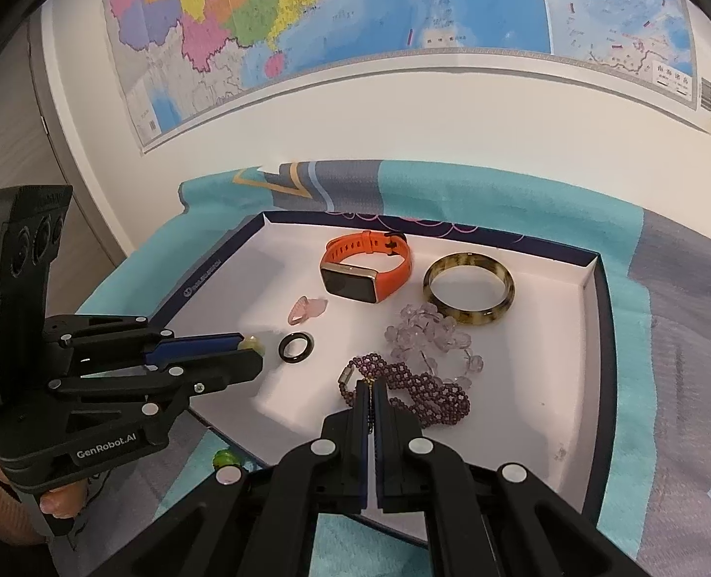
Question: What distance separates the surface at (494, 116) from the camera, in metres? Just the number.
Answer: 0.205

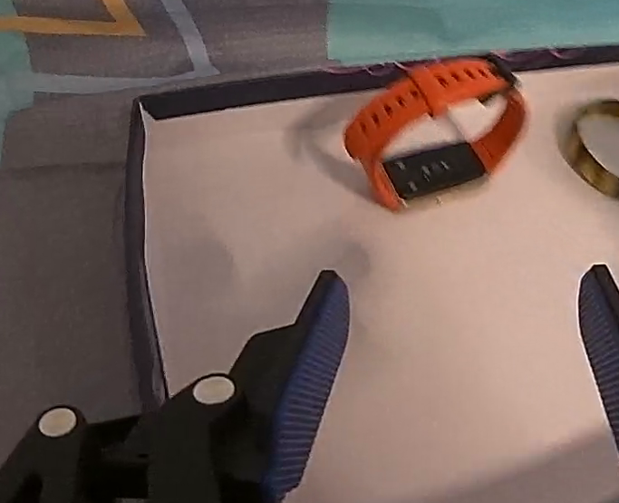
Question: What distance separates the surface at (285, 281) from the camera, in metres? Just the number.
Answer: 0.201

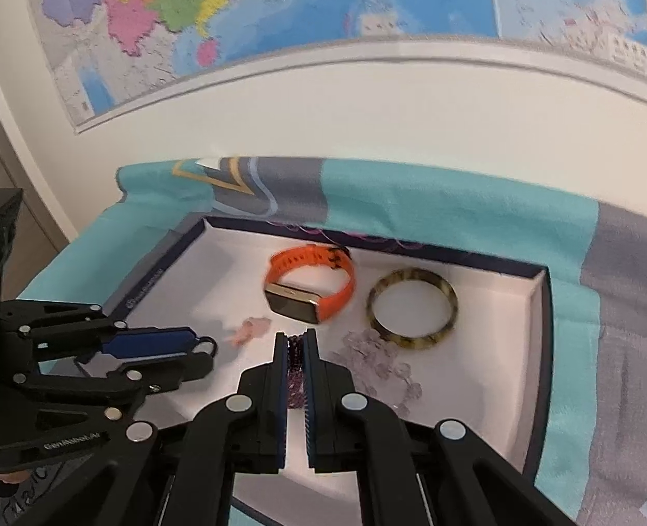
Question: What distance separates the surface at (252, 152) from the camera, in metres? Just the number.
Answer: 0.343

